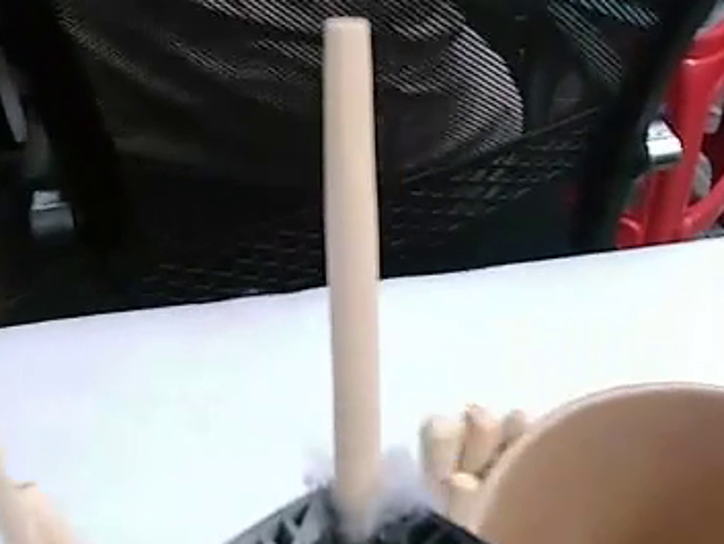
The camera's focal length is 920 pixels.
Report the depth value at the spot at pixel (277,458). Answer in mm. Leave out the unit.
377

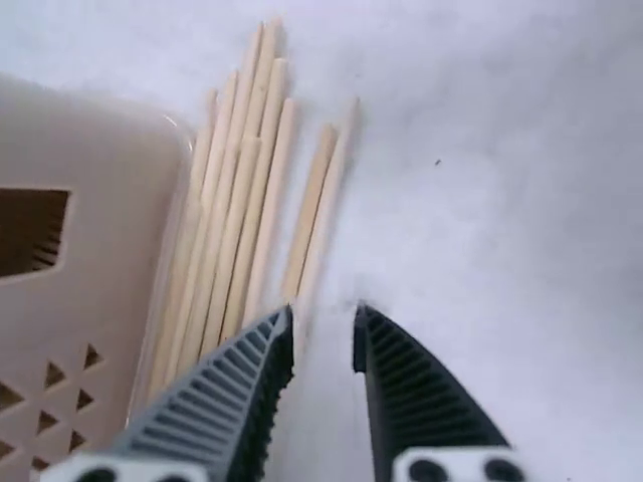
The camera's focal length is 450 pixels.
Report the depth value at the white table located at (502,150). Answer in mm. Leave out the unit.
149

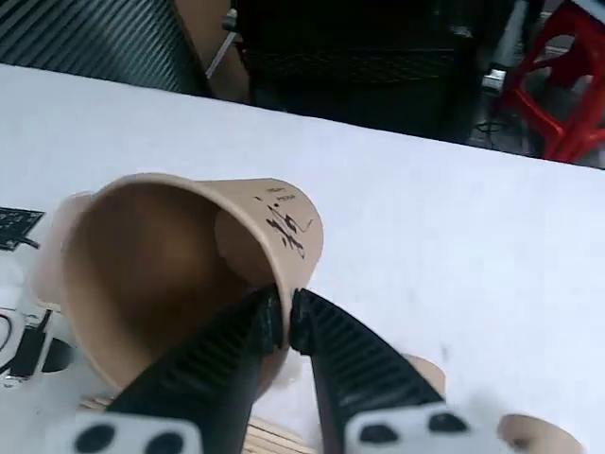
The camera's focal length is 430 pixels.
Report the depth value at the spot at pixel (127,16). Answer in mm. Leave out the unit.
1031

